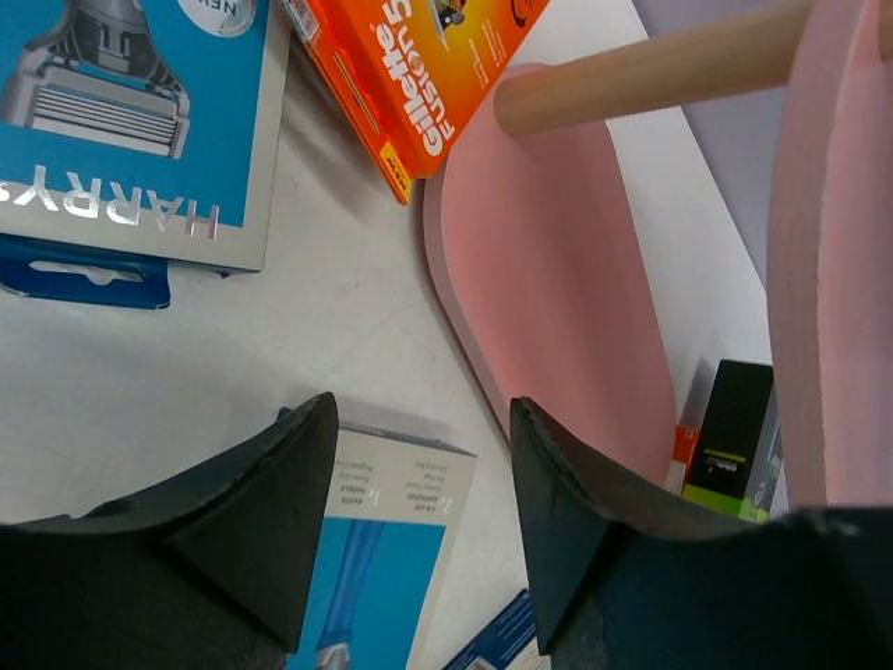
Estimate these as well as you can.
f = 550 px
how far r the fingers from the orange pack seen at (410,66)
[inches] 6.1 inches away.
